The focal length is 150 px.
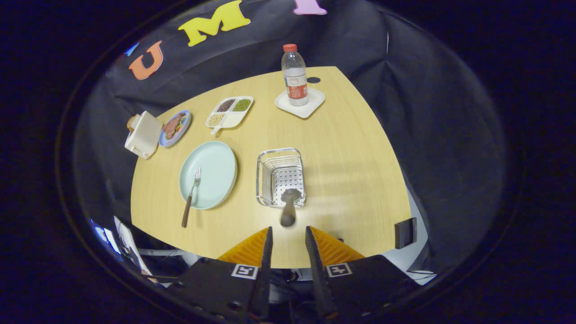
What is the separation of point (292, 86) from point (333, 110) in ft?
0.474

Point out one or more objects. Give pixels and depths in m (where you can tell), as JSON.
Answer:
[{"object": "spoon", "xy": [288, 208]}, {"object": "holder", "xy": [280, 177], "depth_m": 0.320}, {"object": "plate", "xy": [216, 155], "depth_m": 0.375}, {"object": "tabletop", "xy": [342, 171], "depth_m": 0.312}]

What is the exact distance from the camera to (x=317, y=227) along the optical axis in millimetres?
270

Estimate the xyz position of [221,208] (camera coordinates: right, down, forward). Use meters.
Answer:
(-0.174, 0.123, 0.313)

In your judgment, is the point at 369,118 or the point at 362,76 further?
the point at 362,76

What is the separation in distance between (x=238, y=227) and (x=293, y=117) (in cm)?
36.7

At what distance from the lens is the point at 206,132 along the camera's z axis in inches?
17.15

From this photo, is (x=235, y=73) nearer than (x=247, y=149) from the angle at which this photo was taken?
No

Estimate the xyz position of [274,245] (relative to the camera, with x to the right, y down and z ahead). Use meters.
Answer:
(-0.037, 0.196, 0.264)

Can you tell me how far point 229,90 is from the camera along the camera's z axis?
53.8 cm

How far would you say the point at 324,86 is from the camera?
0.443m

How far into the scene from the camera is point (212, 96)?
21.38 inches

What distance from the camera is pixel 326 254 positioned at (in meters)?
0.082

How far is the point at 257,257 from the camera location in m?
0.079

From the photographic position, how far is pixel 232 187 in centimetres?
32.1

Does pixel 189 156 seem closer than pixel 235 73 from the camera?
Yes

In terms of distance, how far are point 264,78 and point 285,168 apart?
51.6 centimetres

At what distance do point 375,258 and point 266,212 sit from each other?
268 mm
